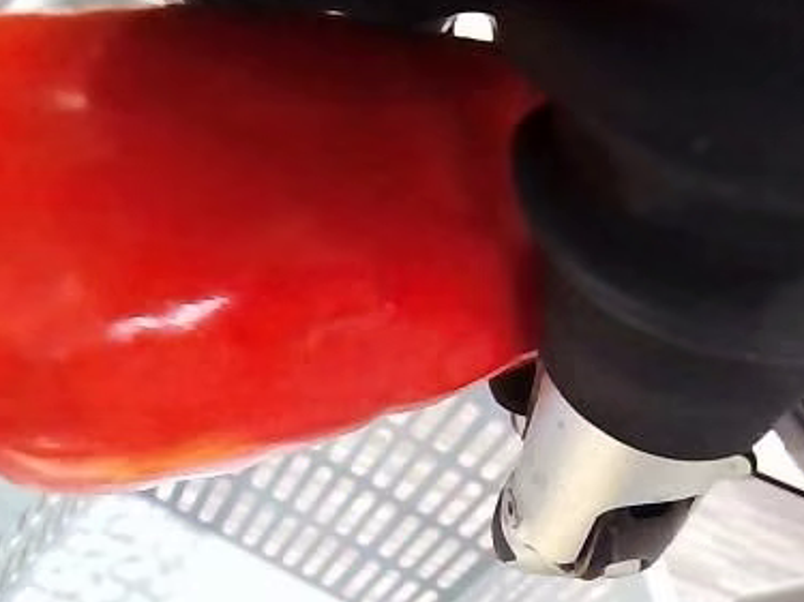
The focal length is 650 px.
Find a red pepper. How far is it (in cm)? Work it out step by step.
Position in the image: (153, 234)
Opposite edges: (168, 7), (168, 476)
Apparent size = 476 - 7 = 469 px
True size ~ 5.5 cm
Depth = focal length * true size / apparent size = 650 * 5.5 / 469 = 7.6 cm
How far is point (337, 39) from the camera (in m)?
0.08
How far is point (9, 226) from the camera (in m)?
0.07
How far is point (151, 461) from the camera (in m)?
0.08
